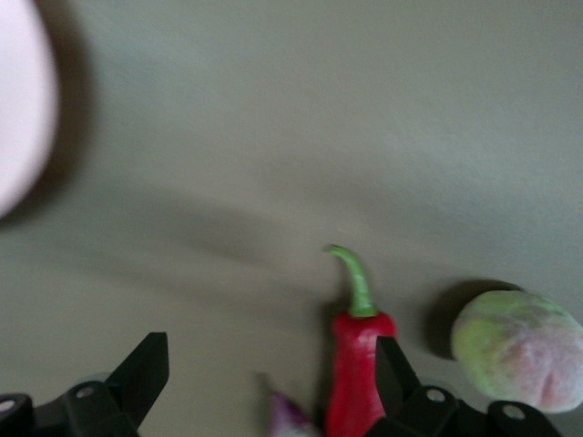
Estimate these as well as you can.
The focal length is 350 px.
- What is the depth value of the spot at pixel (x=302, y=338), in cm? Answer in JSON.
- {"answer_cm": 26.6}
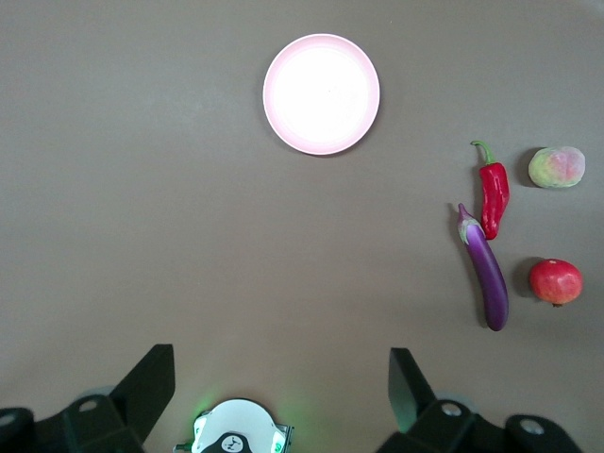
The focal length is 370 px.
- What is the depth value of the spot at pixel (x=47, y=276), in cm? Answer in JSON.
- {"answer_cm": 71.5}
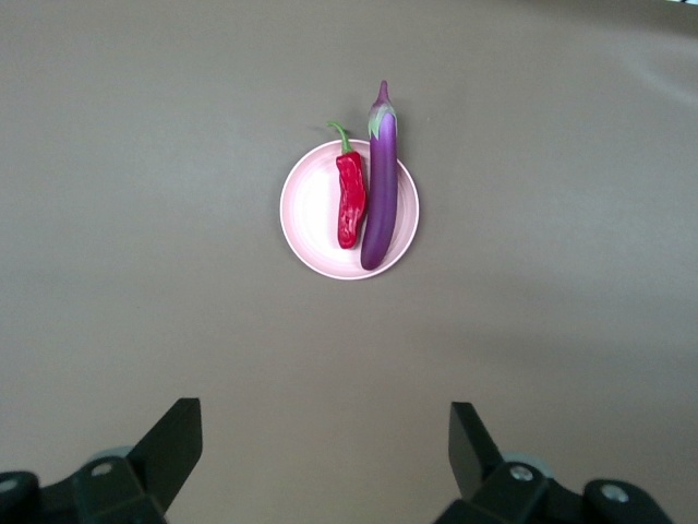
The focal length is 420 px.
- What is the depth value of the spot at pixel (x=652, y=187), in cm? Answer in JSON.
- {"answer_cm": 59.8}
